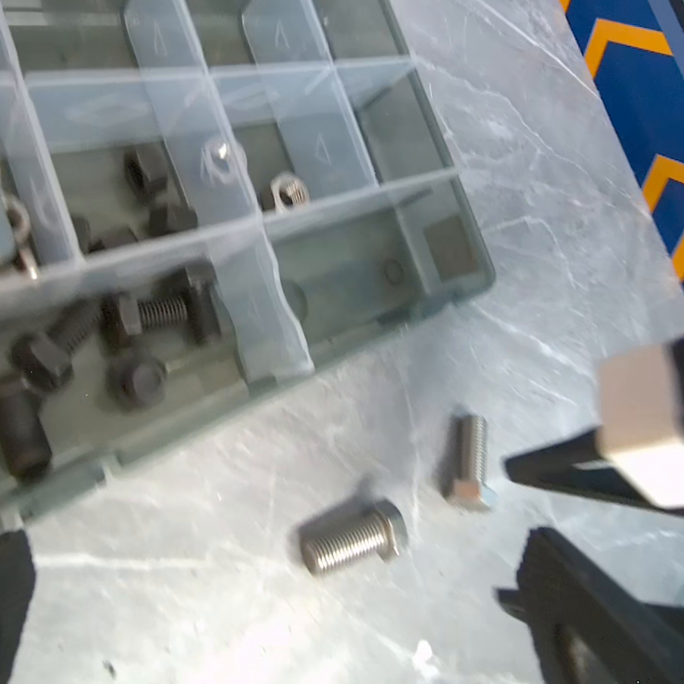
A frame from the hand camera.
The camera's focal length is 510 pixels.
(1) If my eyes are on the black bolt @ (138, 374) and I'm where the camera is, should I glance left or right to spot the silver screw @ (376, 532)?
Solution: right
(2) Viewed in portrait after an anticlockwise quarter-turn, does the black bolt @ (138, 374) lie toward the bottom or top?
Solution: bottom
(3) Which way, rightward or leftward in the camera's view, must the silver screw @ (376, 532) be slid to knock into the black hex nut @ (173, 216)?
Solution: leftward
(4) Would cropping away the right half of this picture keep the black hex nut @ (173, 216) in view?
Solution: yes
